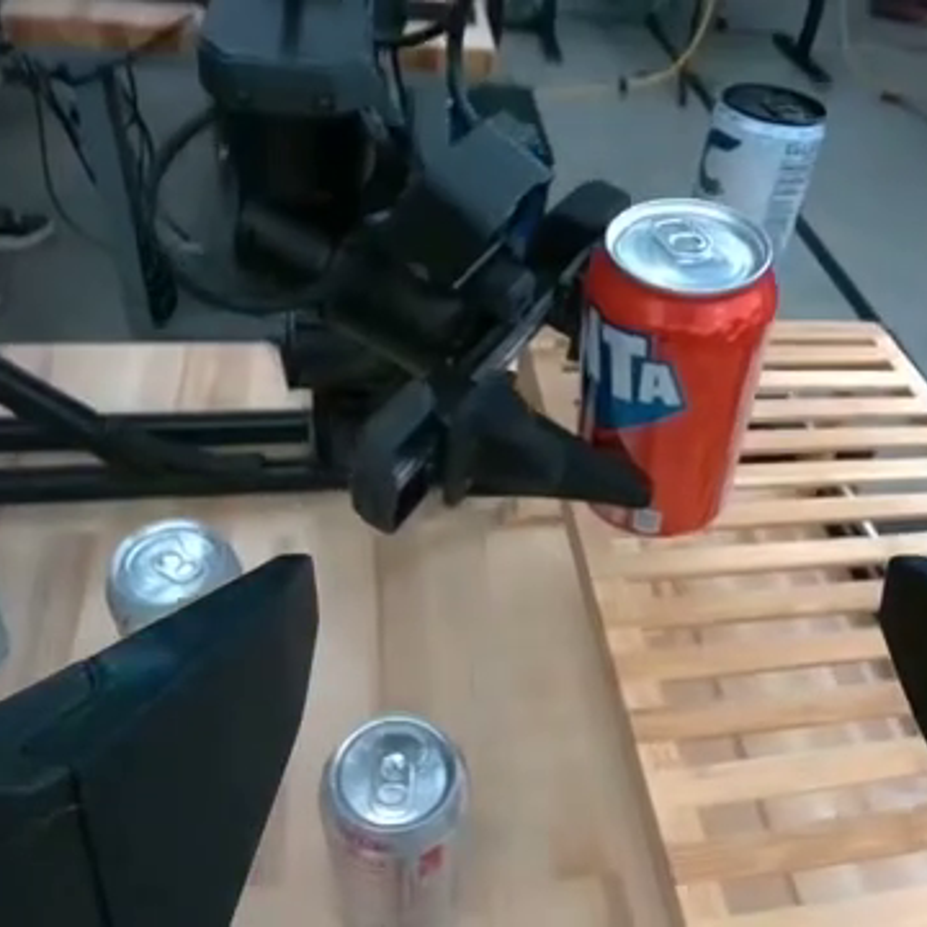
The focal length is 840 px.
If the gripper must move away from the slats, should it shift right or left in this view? Left
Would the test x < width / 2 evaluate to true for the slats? No
